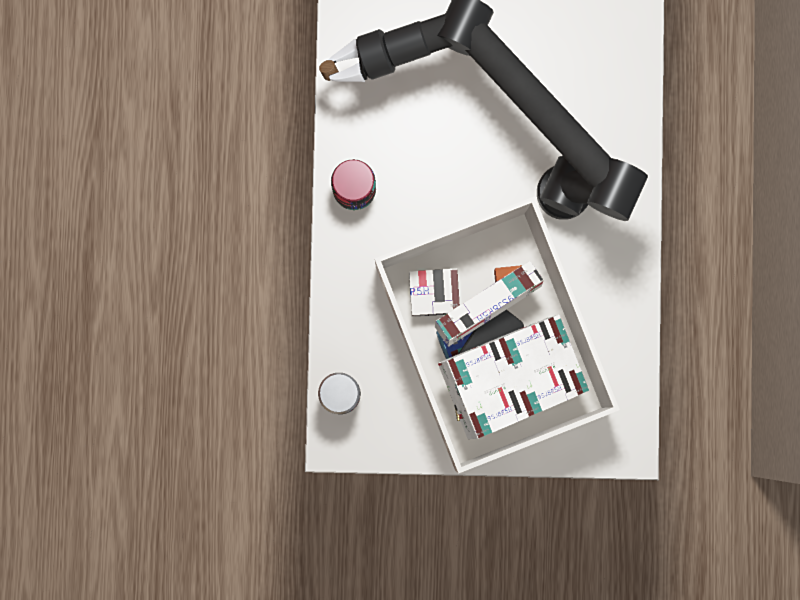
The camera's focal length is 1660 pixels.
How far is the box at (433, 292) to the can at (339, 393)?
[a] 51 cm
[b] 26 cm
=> [b]
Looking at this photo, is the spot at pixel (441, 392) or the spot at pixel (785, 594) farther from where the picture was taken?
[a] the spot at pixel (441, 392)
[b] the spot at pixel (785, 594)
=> [b]
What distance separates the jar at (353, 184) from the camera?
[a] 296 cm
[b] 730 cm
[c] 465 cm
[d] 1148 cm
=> [a]
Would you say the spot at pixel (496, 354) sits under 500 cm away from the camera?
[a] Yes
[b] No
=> [a]
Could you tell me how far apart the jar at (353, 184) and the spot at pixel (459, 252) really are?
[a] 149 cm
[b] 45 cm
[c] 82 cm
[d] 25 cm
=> [d]
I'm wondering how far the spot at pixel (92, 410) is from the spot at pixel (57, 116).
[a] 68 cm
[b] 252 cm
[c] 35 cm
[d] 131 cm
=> [a]
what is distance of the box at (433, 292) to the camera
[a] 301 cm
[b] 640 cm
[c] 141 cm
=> [a]
